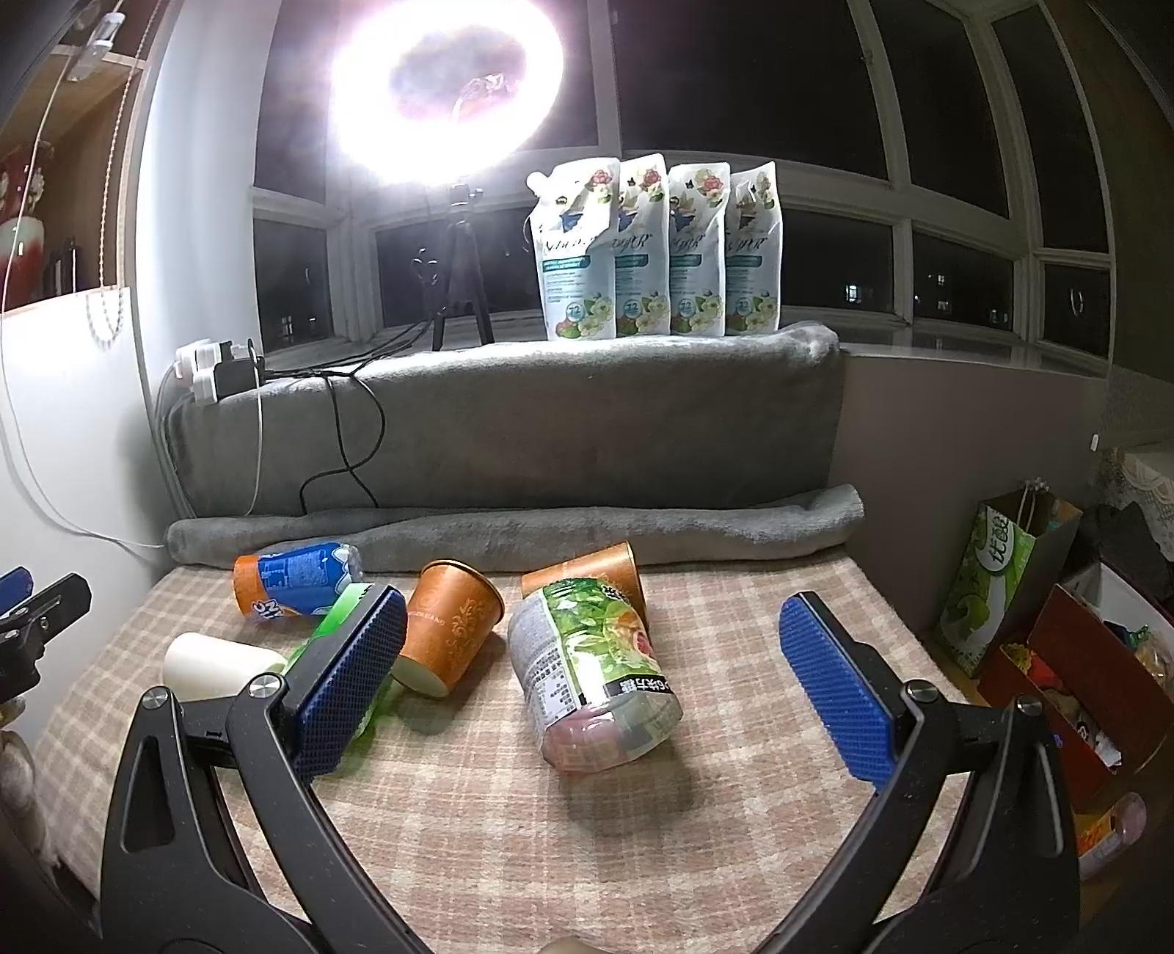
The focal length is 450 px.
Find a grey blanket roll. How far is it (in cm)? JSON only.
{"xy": [397, 541], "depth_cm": 41.3}
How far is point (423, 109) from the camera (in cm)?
39.1
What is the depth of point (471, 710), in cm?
26.7
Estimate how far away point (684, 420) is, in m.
0.417
